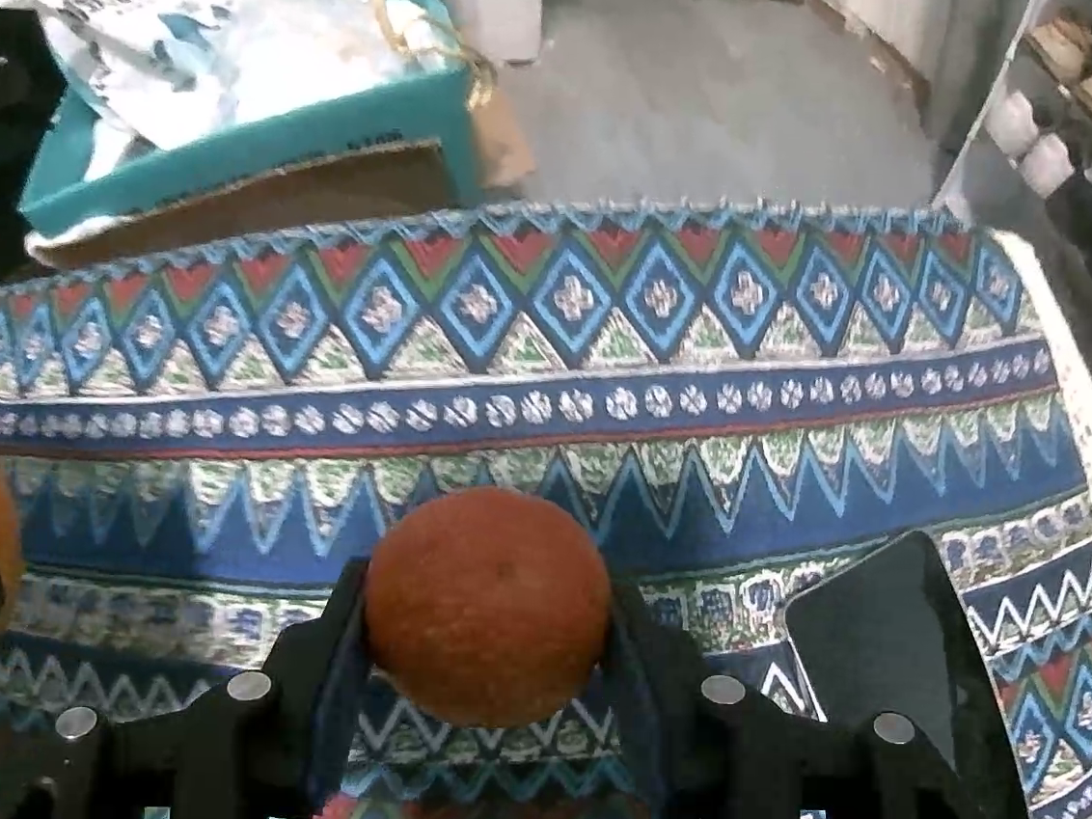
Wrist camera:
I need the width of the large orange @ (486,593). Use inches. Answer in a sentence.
For the large orange @ (486,593), the width is 1.7 in.
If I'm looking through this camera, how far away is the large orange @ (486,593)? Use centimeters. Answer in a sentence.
The distance from the camera to the large orange @ (486,593) is 9.1 cm.
